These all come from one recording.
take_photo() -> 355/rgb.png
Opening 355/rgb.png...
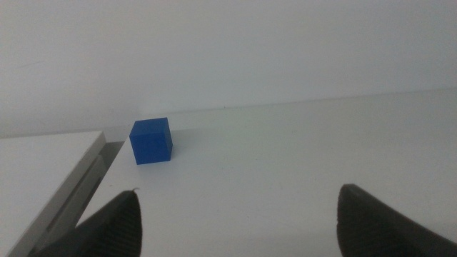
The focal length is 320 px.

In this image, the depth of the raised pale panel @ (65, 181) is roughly 46.2 cm.
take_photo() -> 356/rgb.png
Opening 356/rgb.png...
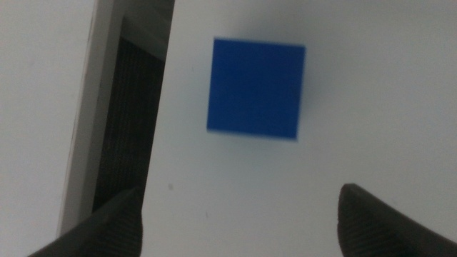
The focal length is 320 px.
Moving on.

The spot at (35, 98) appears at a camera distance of 22.9 cm.
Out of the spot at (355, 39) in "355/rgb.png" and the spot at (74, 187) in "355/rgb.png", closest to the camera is the spot at (74, 187) in "355/rgb.png".
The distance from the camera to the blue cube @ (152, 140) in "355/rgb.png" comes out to 46.7 cm.
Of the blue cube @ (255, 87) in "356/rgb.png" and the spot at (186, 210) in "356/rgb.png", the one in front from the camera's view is the blue cube @ (255, 87) in "356/rgb.png".
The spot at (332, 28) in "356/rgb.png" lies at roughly 22.1 cm from the camera.
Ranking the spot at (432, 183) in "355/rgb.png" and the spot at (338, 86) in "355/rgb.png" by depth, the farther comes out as the spot at (338, 86) in "355/rgb.png".
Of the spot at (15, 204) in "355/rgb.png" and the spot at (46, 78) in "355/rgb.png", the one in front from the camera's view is the spot at (15, 204) in "355/rgb.png".
